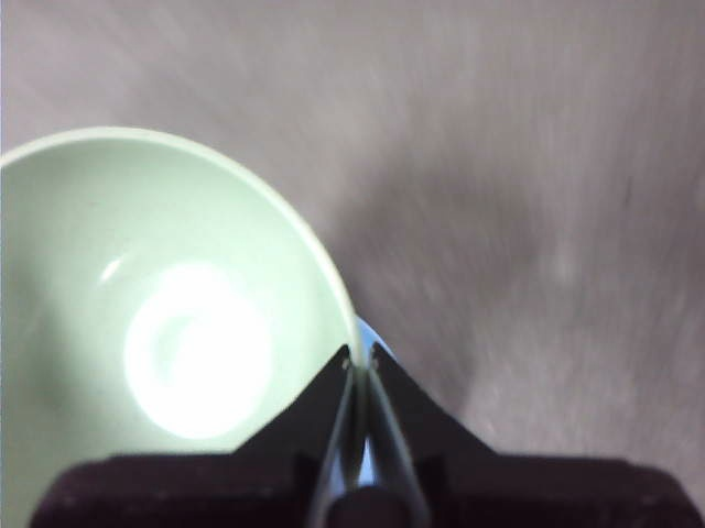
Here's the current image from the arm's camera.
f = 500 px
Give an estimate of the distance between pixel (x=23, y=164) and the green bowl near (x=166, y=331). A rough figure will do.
7cm
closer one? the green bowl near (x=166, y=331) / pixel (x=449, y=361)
the green bowl near (x=166, y=331)
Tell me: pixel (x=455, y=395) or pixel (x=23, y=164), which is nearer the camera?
pixel (x=23, y=164)
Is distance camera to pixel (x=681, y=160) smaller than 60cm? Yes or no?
yes
